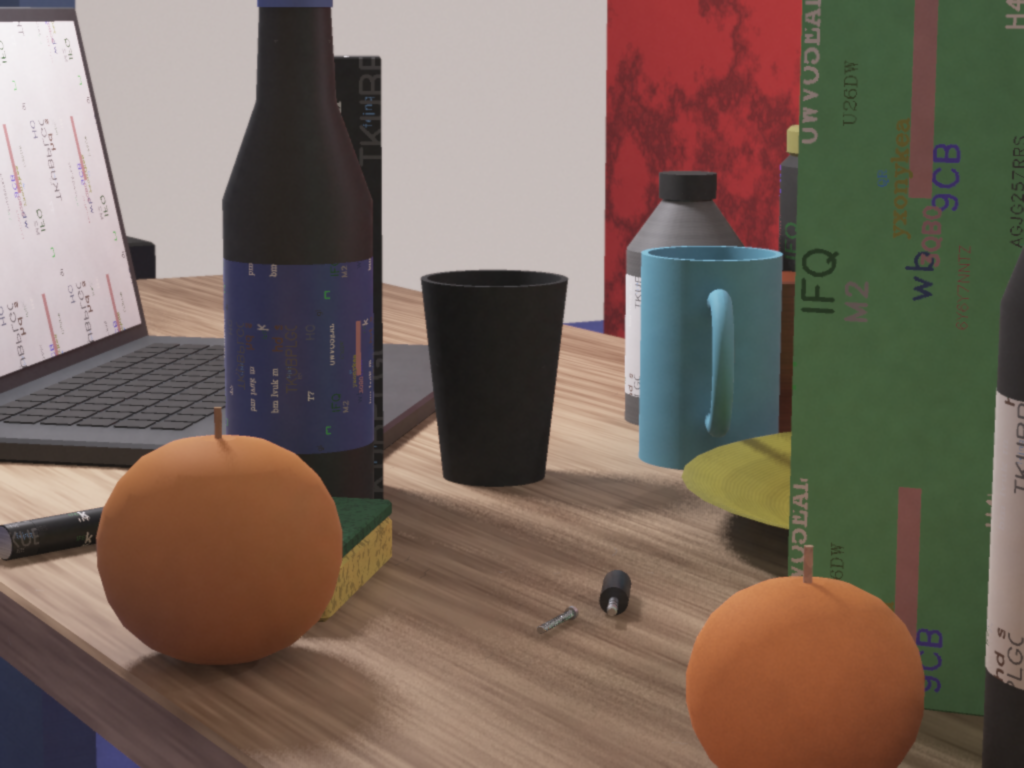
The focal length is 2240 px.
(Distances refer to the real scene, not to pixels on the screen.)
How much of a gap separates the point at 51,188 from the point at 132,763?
1376 mm

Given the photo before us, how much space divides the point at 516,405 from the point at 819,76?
0.358m

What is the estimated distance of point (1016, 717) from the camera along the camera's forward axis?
0.584 meters

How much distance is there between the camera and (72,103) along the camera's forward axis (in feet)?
4.404

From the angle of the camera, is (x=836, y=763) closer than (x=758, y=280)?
Yes

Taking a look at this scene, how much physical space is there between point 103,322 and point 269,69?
1.595 ft

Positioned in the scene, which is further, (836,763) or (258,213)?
(258,213)

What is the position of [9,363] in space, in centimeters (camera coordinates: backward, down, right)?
(-119.9, -1.1, -26.9)

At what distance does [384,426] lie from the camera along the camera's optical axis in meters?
1.096

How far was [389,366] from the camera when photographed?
127.9cm

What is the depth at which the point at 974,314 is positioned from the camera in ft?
2.192

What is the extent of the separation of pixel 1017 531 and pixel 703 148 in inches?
51.76

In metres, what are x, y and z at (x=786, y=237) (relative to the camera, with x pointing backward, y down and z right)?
(-1.163, -0.076, 0.143)

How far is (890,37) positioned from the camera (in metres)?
0.665

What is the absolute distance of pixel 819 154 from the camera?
679 millimetres

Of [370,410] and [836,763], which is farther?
[370,410]

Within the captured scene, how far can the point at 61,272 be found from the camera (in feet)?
4.215
